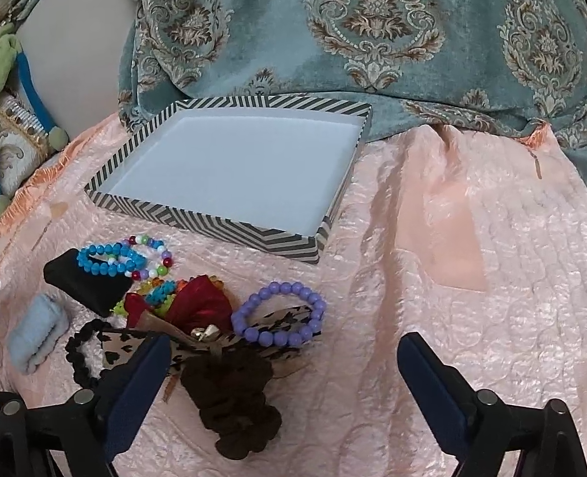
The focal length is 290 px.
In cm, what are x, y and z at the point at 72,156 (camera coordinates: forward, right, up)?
(50.4, -49.7, 19.5)

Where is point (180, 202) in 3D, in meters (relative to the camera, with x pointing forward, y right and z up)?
(0.311, -0.127, 0.042)

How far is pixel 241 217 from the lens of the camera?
0.281 metres

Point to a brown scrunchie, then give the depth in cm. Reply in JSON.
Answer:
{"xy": [233, 406], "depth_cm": 13.7}

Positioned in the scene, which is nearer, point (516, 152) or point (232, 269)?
point (232, 269)

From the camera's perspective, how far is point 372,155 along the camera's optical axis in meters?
0.320

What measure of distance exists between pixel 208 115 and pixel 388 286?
1.279 ft

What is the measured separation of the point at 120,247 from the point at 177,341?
0.523 ft

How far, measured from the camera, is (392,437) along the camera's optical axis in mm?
136

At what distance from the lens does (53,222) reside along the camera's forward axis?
13.64 inches

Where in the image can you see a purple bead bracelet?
(278, 314)

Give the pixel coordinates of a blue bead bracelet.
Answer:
(110, 258)

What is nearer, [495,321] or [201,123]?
[495,321]

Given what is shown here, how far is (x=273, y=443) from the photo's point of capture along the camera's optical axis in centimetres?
14.6

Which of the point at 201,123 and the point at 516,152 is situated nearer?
the point at 516,152

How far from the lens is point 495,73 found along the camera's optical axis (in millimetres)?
314

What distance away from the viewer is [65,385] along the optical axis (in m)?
0.175

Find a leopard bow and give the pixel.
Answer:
[129, 345]

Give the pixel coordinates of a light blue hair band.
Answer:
(38, 335)

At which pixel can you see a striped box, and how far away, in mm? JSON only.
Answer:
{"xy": [205, 222], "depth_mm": 248}

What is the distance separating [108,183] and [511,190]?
20.68 inches

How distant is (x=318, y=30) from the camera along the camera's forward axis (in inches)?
13.78

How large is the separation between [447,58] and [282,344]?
1.396 ft
